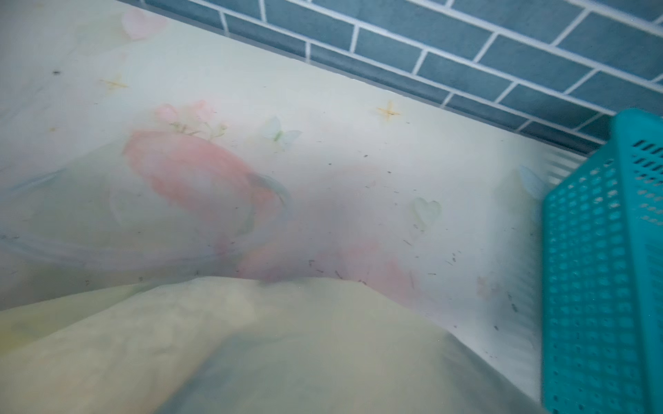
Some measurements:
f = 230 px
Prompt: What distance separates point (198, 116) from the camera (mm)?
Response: 277 mm

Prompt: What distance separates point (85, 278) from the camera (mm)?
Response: 211 mm

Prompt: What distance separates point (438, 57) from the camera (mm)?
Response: 303 mm

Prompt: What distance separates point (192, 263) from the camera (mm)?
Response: 227 mm

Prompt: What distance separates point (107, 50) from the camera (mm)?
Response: 287 mm

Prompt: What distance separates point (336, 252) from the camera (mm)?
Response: 250 mm

